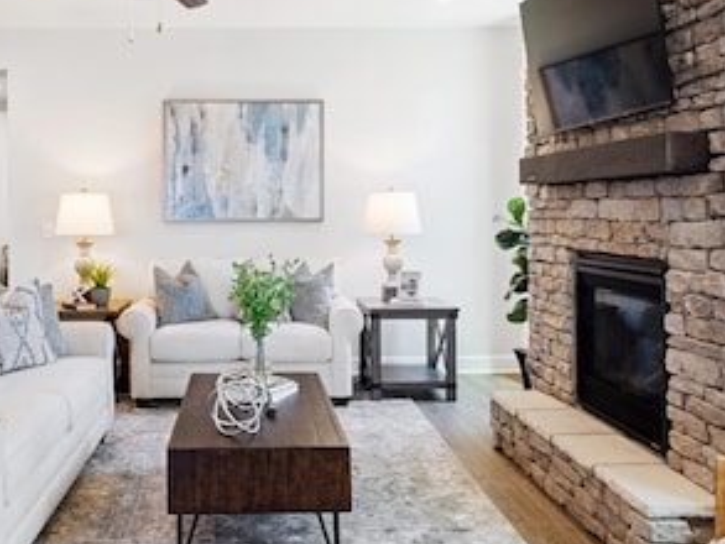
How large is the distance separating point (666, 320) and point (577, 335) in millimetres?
847

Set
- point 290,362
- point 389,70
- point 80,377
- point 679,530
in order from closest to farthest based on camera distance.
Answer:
point 679,530 → point 80,377 → point 290,362 → point 389,70

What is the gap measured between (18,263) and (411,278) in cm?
298

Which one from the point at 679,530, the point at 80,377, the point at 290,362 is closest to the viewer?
the point at 679,530

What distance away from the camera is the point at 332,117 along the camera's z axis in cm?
605

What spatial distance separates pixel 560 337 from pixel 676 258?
1205mm

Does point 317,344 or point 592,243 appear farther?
point 317,344

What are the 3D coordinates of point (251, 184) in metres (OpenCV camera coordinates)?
(-0.86, -0.68, 5.94)

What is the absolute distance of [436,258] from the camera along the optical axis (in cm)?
630

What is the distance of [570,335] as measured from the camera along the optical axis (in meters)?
4.13

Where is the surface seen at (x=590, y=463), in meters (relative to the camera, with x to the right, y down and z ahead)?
(0.85, 0.72, 3.32)

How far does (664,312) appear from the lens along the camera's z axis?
332 cm

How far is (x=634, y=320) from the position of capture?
3.62 meters

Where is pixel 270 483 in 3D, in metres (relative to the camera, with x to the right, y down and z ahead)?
(-0.34, 0.73, 2.87)

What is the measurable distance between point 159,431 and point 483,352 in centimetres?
284

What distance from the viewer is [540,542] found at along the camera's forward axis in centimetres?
333

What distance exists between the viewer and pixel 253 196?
5.95m

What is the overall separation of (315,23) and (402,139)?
1.12m

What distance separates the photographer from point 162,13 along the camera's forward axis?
533cm

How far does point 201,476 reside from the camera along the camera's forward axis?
9.30ft

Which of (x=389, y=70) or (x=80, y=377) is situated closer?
(x=80, y=377)

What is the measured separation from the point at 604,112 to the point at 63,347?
9.52ft

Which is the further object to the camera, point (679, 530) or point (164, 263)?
point (164, 263)
